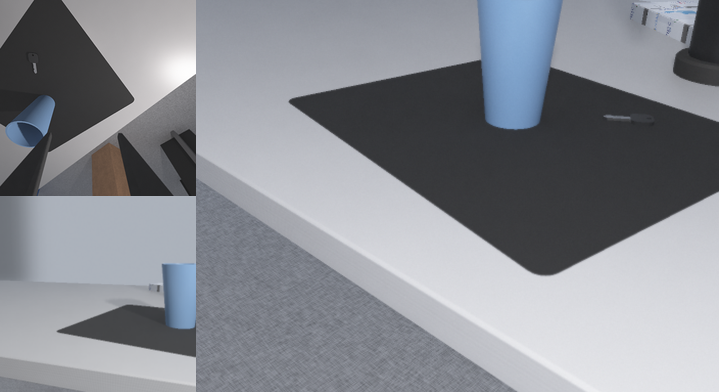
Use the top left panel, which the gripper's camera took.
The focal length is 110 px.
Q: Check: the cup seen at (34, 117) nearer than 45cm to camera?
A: yes
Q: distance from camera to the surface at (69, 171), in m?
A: 2.015m
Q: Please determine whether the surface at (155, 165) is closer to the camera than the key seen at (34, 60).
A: no
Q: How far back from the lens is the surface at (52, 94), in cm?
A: 26.8cm
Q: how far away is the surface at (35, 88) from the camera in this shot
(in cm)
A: 25.7cm
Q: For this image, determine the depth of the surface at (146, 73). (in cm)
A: 26.0cm
